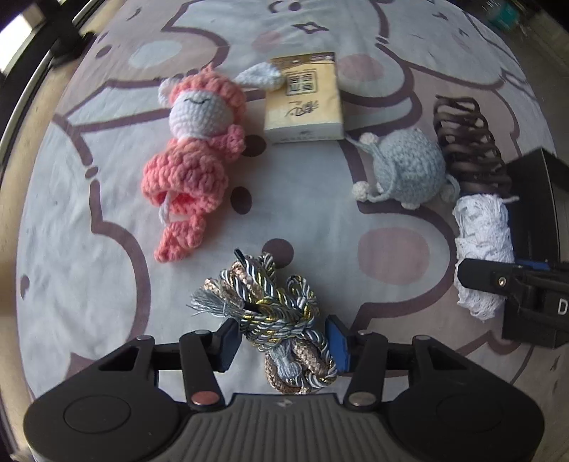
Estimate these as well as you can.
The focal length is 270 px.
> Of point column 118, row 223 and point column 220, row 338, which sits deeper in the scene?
point column 118, row 223
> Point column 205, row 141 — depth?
roughly 6.1 inches
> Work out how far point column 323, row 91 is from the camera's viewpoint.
roughly 6.1 inches
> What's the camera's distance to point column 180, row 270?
roughly 7.0 inches
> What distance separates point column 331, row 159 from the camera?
roughly 7.4 inches
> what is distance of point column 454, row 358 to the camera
roughly 2.9 inches
